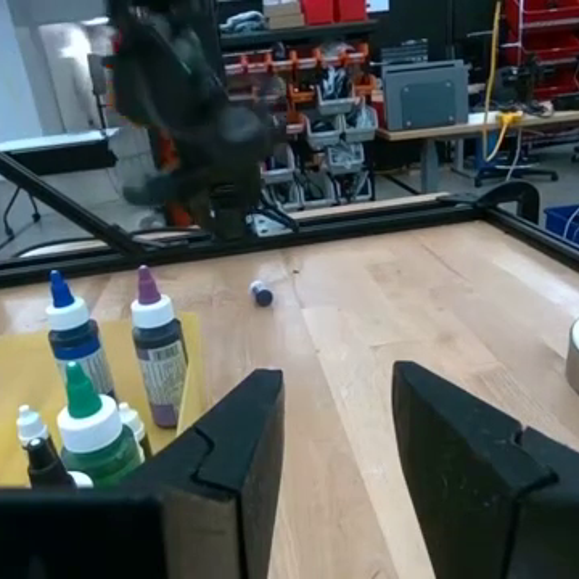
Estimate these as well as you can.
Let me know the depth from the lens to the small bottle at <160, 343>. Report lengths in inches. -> 13.9 inches
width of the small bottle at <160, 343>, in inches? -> 1.3 inches
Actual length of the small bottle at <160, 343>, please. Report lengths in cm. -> 12.0 centimetres
